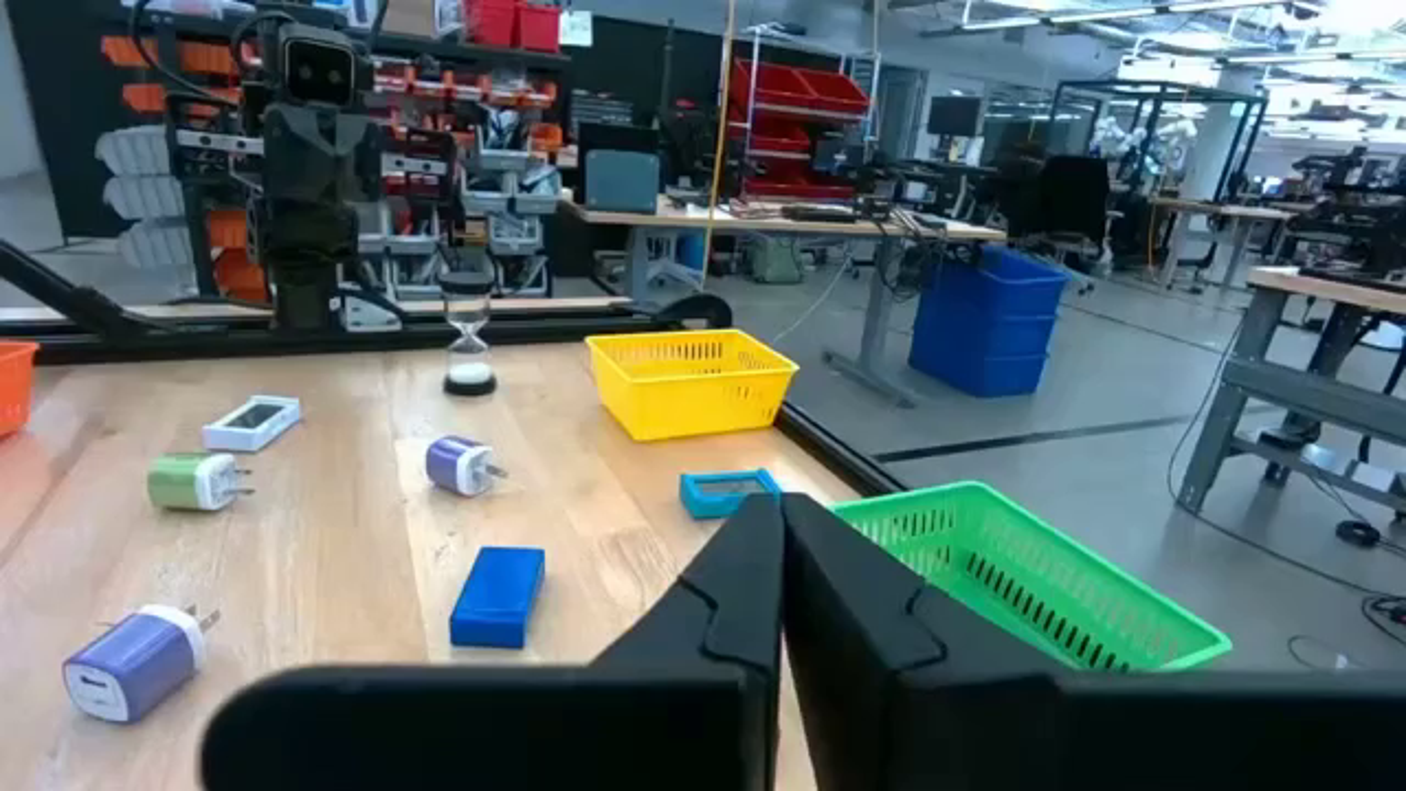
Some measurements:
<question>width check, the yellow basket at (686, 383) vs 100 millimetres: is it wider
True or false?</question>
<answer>true</answer>
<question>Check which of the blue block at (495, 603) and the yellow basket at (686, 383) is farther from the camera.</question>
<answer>That would be the yellow basket.</answer>
